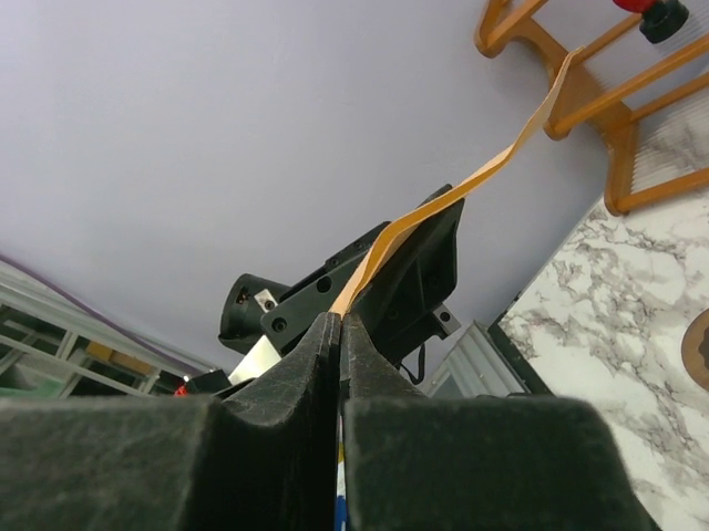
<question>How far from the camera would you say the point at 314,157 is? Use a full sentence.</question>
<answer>Relative to the camera, the point at 314,157 sits at a depth of 24.9 in.</answer>
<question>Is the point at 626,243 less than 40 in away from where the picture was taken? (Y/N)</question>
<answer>Y.</answer>
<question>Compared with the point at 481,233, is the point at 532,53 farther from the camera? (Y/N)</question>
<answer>N.</answer>
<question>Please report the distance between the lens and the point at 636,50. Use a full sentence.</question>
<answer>The range from the camera to the point at 636,50 is 21.0 in.</answer>
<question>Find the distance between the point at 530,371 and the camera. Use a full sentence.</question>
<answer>The point at 530,371 has a depth from the camera of 24.4 in.</answer>
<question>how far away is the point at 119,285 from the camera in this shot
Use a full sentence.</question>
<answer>In this image, the depth of the point at 119,285 is roughly 26.5 in.</answer>
